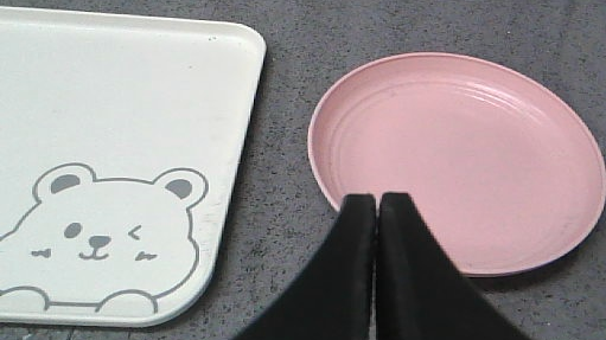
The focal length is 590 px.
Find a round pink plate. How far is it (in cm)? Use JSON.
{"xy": [499, 165], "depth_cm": 40.7}
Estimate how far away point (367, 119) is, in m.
0.428
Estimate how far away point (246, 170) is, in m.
0.394
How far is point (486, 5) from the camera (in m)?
0.584
